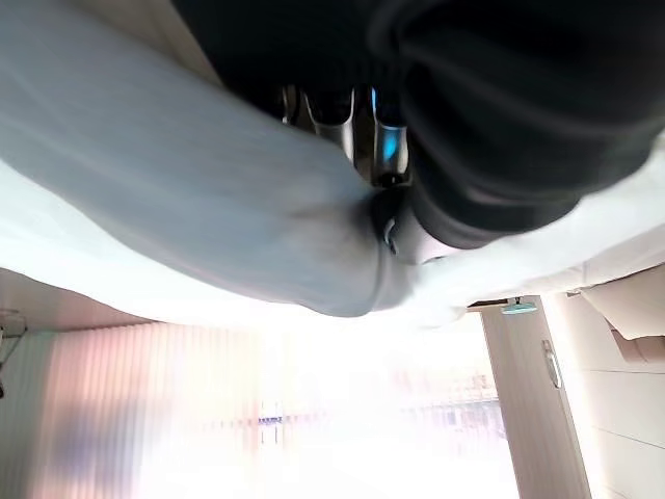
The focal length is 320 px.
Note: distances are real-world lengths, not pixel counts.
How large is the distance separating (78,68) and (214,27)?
59 millimetres

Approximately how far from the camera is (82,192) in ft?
0.365

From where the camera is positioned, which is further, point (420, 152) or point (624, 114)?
point (420, 152)

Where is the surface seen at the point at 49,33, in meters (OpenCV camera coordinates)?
(-0.085, -0.069, 0.094)

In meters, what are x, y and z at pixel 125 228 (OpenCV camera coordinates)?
(-0.074, -0.014, 0.113)

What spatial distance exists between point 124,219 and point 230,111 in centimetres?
5.2

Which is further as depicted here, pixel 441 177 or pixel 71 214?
pixel 71 214

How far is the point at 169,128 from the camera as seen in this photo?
106mm

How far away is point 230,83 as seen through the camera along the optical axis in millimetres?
84

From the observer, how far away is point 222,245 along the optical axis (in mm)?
117

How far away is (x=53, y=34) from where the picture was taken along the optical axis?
94mm

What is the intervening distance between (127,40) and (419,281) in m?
0.132

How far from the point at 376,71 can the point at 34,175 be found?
123mm

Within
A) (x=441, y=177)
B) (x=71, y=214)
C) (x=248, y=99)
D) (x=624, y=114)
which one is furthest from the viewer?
(x=71, y=214)

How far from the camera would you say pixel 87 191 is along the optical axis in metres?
0.111

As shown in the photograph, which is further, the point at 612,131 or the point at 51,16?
the point at 51,16

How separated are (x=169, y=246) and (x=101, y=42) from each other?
0.064m

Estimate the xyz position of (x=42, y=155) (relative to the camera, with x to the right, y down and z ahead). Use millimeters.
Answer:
(-99, -37, 108)

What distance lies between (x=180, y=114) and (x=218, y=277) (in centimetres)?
5.6

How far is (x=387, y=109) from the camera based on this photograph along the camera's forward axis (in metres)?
0.110

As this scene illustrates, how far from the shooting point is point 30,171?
11.2 cm

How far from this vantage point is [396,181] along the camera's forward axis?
148mm

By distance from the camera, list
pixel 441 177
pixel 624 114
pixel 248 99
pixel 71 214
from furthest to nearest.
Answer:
pixel 71 214 > pixel 248 99 > pixel 441 177 > pixel 624 114
